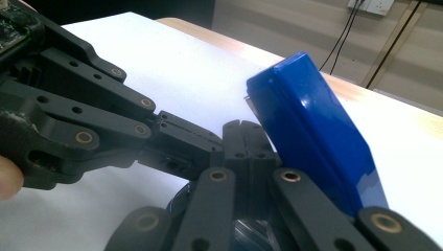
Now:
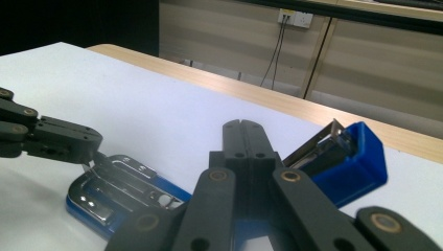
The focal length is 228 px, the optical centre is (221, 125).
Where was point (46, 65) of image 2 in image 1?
[119, 35]
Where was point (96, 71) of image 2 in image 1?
[171, 47]
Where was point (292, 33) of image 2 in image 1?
[362, 21]
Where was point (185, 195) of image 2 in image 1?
hidden
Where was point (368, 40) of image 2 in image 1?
out of view
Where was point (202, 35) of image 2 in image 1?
[257, 15]
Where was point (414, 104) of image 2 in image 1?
out of view
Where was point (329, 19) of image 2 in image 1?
[415, 5]
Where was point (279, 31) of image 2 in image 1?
[348, 18]
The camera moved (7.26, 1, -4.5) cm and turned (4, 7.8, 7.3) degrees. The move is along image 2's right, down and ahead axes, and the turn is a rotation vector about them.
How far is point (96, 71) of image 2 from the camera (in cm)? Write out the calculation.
In image 1: (171, 47)
Lens distortion: small
Without the rotation = (171, 47) rotated by (-4, -7.8, -7.3) degrees = (130, 71)
Parallax in x = 130 − 96 = 34 px
Pixels from centre = 130 − 221 = -91 px
Depth = (focal length × move right − pixels from centre × move ahead) / parallax = (228 × 7.26 − (-91) × (-4.5)) / 34 = (1655.28 − 409.5) / 34 = 1245.78 / 34 = 36.6 cm
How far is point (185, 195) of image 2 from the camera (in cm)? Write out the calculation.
In image 1: hidden, so can't triangulate
Estimated depth ≈ 17.7 cm
